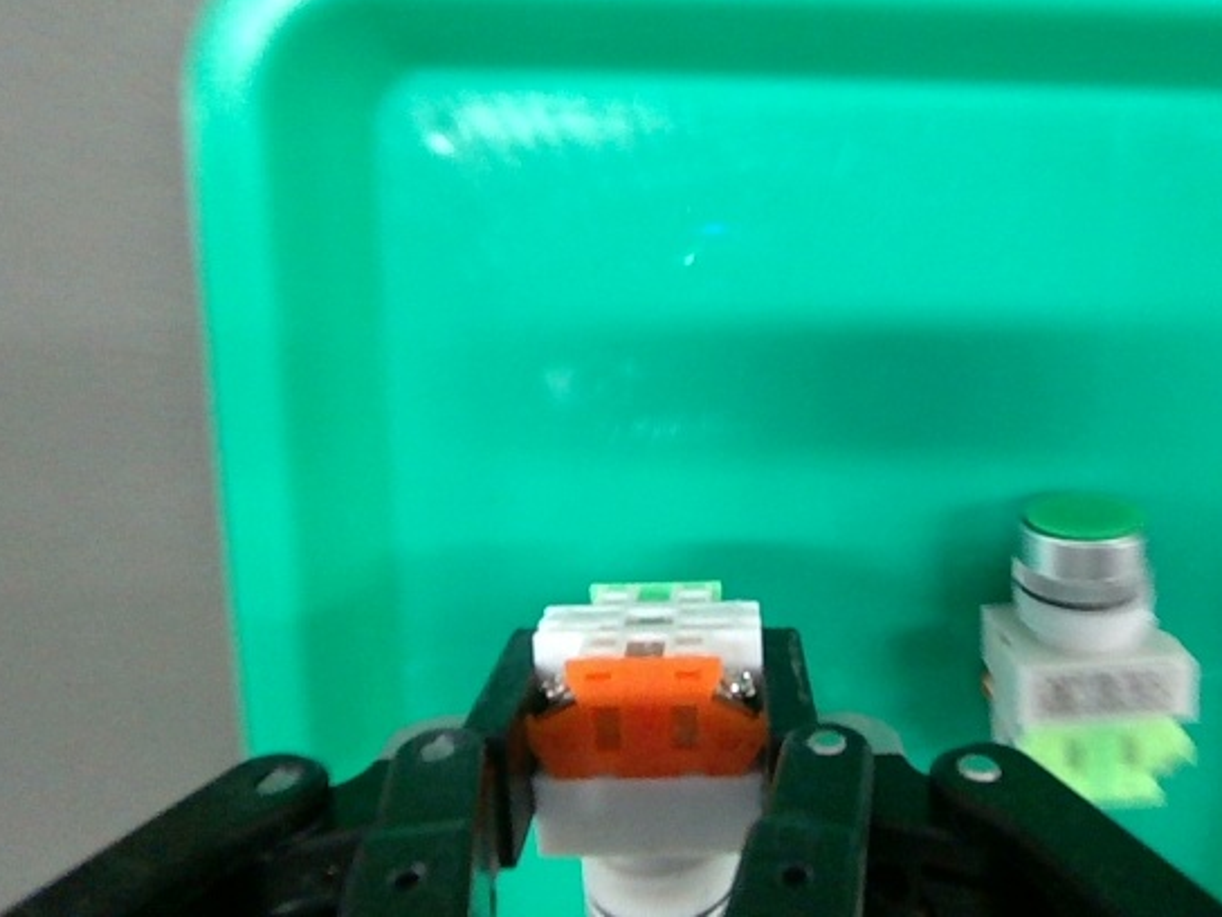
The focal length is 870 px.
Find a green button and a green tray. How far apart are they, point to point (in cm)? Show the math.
Green button: pixel (1081, 518), depth ≈ 19.1 cm
Green tray: pixel (742, 252), depth ≈ 19.3 cm
Difference in the image plane ≈ 9.5 cm
Depth difference = 19.3 - 19.1 = 0.2 cm
Total distance = sqrt(difference in the image plane^2 + depth difference^2) = sqrt(9.5^2 + 0.2^2) = 9.5 cm
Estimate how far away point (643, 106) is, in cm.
18.7
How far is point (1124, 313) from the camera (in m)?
0.194
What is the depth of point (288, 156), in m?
0.169
